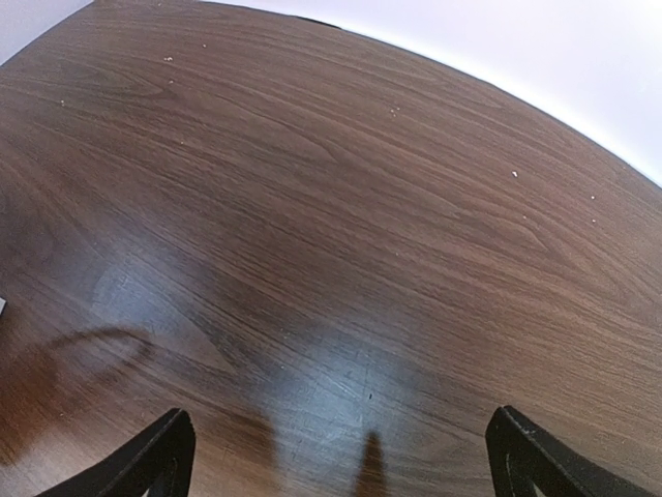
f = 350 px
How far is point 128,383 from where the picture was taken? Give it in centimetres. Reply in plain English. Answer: The depth at point 128,383 is 18.4 cm.
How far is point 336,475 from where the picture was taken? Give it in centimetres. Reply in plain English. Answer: The depth at point 336,475 is 17.5 cm.
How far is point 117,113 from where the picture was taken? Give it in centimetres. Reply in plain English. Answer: The depth at point 117,113 is 29.7 cm.
